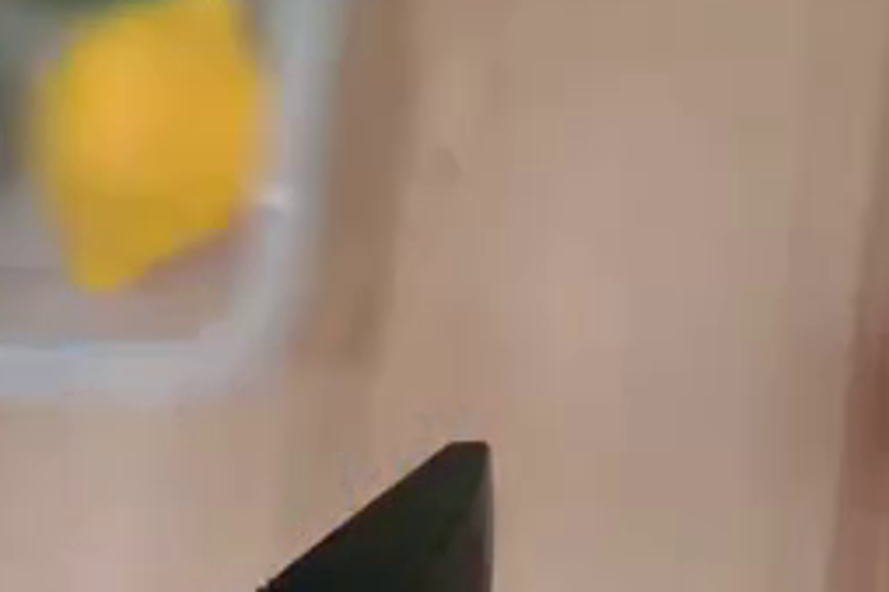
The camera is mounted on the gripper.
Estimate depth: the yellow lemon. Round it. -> 21 centimetres.
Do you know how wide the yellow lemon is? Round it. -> 4 centimetres.
